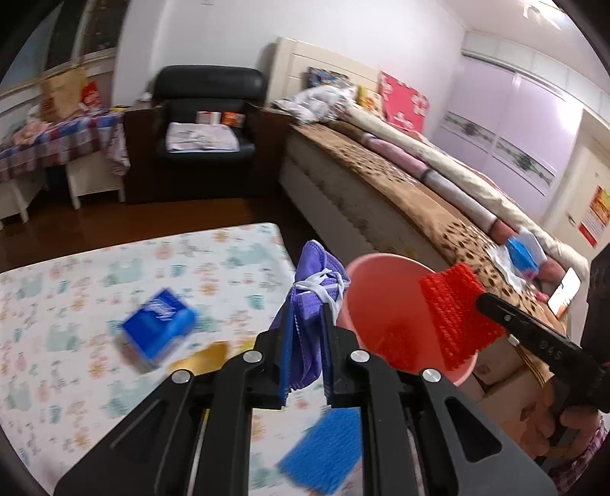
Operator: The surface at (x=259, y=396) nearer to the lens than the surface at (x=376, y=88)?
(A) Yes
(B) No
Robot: A
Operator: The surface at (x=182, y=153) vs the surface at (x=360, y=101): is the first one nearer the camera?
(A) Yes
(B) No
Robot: A
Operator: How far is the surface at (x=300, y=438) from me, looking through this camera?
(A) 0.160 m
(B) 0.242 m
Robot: A
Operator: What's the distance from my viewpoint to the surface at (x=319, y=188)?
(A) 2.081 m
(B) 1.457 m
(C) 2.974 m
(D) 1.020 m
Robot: D
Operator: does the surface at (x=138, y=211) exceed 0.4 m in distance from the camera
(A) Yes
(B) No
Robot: A
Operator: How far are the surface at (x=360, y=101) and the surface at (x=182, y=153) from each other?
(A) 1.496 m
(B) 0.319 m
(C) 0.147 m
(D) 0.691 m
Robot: A
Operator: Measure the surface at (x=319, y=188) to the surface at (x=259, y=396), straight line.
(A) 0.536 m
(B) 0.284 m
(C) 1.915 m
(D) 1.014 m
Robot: D
